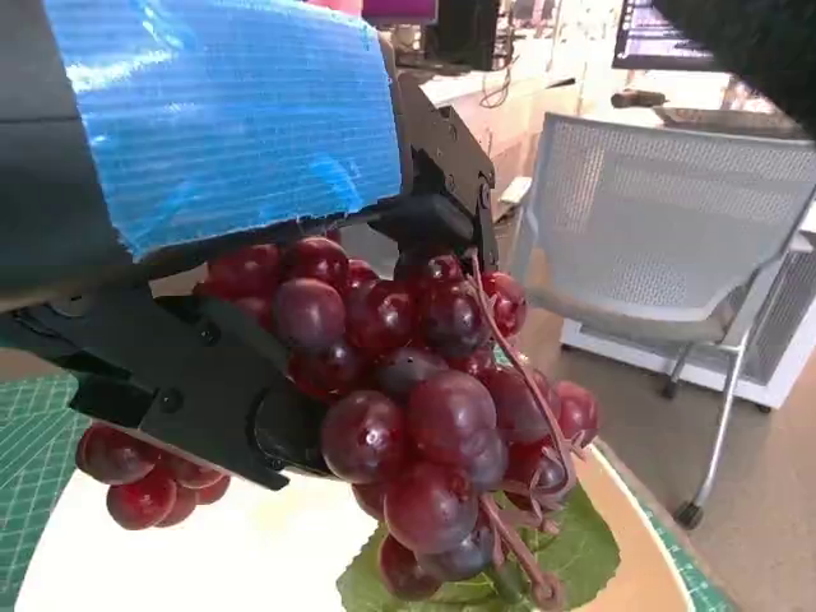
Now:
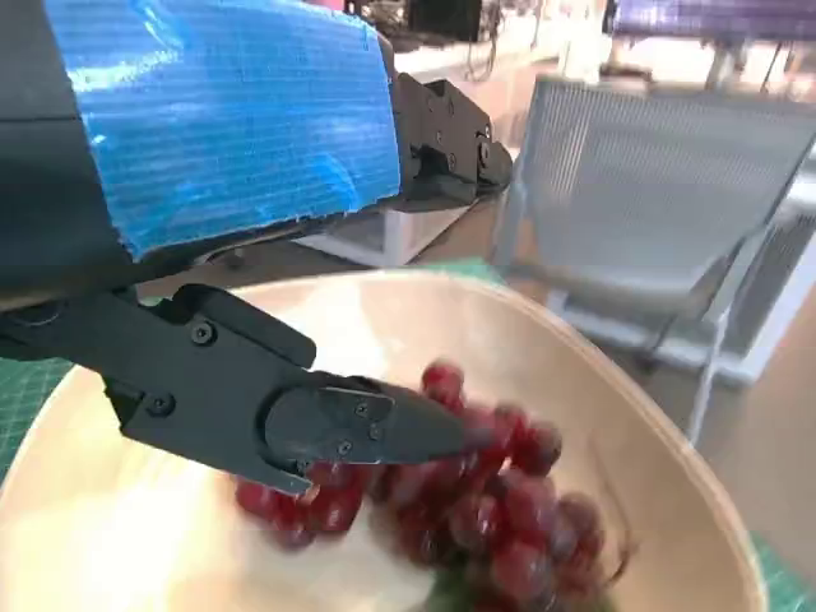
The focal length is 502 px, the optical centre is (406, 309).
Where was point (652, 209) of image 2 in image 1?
[664, 239]
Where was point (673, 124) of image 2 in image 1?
[684, 156]
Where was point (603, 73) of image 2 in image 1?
[616, 101]
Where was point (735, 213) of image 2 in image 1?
[749, 243]
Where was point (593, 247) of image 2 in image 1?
[606, 276]
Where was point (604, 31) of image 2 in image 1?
[614, 65]
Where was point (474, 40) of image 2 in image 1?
[489, 68]
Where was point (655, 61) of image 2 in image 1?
[669, 87]
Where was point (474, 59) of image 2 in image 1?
[489, 86]
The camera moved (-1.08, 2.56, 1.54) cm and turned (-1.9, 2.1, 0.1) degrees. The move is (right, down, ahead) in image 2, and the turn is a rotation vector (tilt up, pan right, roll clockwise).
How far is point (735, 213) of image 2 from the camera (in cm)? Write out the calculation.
Same point in image 1: (749, 243)
Lens distortion: small
Without the rotation = (749, 243) rotated by (1.9, -2.1, -0.1) degrees = (724, 227)
Parallax in y = 227 - 213 = 14 px
Pixels from centre = 227 - 309 = -82 px
Depth = (focal length * move down - pixels from centre * move ahead) / parallax = (502 * 2.56 - (-82) * 1.54) / 14 = (1285.12 - (-126.28)) / 14 = 1411.4 / 14 = 100.8 cm
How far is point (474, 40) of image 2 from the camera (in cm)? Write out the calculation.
Same point in image 1: (489, 68)
Lens distortion: small
Without the rotation = (489, 68) rotated by (1.9, -2.1, -0.1) degrees = (471, 48)
Parallax in y = 48 - 40 = 8 px, too small to triangulate
Depth: about 199.6 cm
